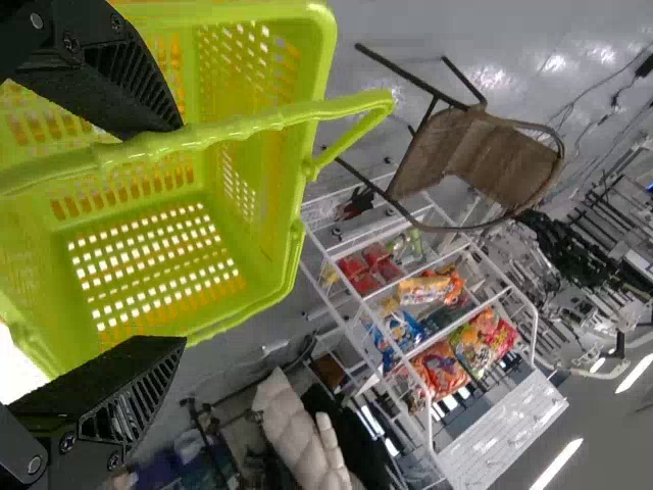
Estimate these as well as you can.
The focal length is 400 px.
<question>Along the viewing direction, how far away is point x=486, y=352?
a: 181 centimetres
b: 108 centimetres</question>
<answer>a</answer>
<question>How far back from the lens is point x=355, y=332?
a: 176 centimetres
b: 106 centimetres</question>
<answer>a</answer>
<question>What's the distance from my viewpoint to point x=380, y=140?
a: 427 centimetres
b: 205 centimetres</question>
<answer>b</answer>
